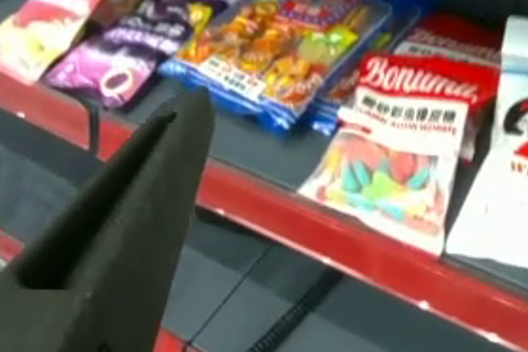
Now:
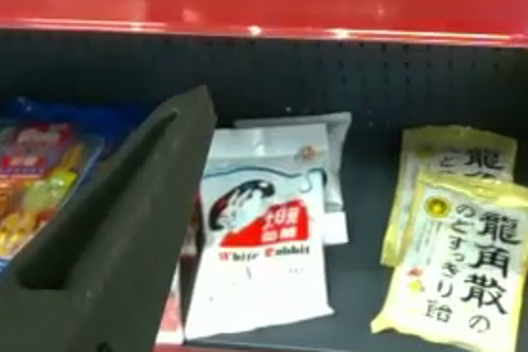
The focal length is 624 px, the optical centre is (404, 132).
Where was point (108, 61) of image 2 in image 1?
out of view
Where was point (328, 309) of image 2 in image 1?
out of view
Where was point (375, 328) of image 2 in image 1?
out of view
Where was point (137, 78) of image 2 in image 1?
out of view
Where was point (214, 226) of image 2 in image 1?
[511, 128]
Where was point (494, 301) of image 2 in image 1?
out of view
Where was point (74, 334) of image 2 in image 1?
on the gripper
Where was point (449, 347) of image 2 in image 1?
out of view
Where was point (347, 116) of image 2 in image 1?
out of view
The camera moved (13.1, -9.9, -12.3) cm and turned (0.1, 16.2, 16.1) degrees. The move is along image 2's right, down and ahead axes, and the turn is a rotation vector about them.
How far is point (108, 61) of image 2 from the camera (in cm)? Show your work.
In image 1: out of view, so can't triangulate
Depth by eye ≈ 73.3 cm
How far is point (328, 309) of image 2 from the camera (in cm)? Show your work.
In image 1: out of view, so can't triangulate
Depth by eye ≈ 59.7 cm
